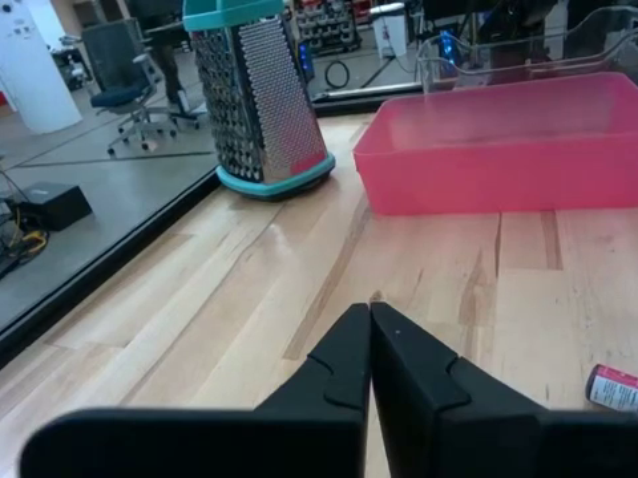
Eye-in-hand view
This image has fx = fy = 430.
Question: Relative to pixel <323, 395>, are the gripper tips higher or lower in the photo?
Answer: Higher.

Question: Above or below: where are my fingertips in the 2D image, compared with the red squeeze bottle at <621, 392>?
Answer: Above.

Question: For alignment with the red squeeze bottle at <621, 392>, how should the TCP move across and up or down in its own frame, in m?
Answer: Right: 0.127 m; down: 0.080 m.

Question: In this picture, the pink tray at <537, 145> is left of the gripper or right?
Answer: Right.

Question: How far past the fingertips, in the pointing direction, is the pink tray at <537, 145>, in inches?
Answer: 9.7 in.

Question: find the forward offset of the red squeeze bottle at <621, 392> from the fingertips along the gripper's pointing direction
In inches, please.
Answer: 2.7 in.

